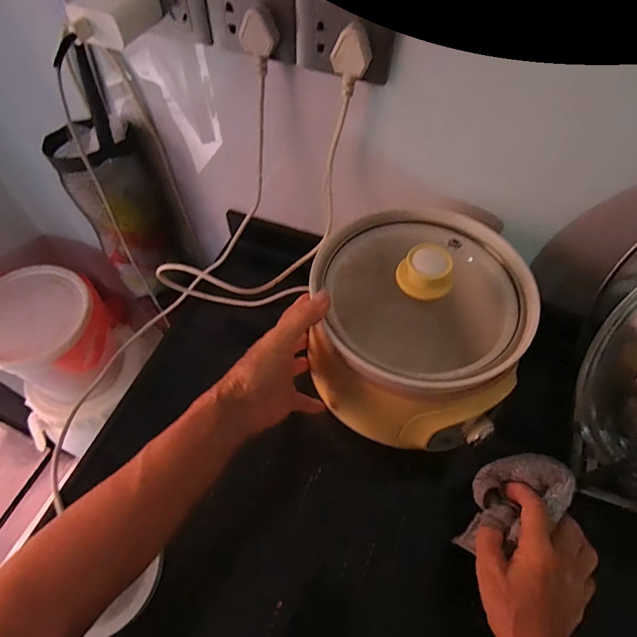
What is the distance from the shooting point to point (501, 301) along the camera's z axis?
38.9 centimetres

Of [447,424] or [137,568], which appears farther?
[447,424]

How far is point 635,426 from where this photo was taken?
36.9 centimetres

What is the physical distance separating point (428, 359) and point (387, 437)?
8.8 cm

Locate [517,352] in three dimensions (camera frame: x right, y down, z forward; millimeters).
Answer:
(158, 27, 335)

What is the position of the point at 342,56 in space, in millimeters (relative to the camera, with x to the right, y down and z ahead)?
(20, -217, 349)

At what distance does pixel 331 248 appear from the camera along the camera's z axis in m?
0.40

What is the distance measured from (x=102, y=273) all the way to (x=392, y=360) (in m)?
0.83

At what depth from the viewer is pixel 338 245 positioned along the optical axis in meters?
0.41

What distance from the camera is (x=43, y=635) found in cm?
23.4

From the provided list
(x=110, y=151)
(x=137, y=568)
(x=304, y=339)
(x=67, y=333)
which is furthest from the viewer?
(x=67, y=333)

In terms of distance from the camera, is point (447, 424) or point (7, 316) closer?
point (447, 424)

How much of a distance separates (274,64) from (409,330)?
28.6 cm

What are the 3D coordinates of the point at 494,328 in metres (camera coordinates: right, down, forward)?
(0.164, 0.009, 0.393)

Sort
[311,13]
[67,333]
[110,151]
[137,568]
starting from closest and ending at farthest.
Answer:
[137,568]
[311,13]
[110,151]
[67,333]

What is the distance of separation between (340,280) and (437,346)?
4.69 inches

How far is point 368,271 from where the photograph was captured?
1.452 feet

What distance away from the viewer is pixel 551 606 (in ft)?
1.00

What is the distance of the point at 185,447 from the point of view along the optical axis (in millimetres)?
295

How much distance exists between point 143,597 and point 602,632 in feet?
1.57

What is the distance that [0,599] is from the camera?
23.2 cm

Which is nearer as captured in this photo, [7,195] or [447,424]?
[447,424]

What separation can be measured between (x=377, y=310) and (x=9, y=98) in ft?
2.42
